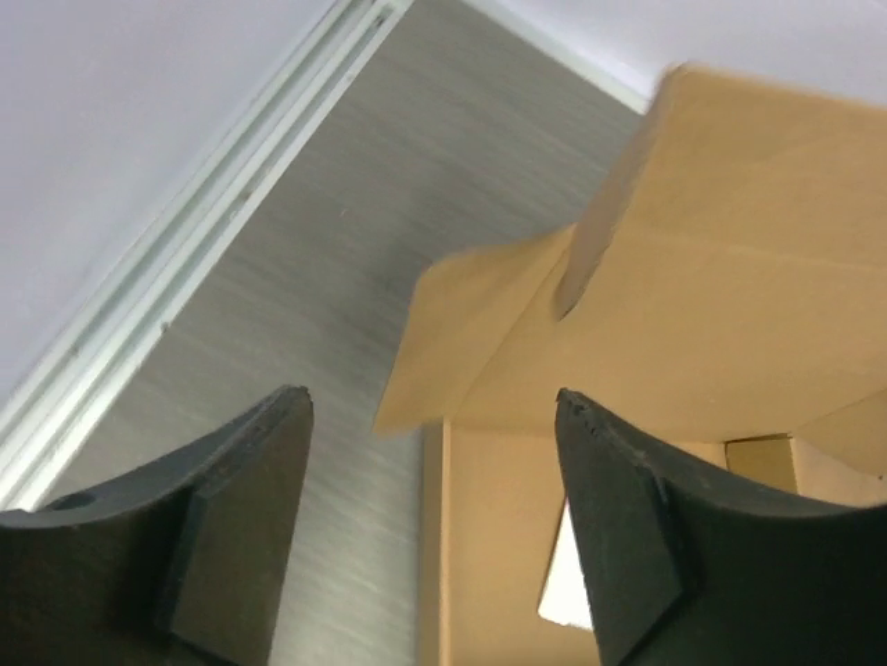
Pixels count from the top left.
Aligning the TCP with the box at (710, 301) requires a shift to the right.
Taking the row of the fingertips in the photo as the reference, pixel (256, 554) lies below it.
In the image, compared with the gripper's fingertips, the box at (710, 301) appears higher.
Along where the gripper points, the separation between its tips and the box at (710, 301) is 0.086 meters.
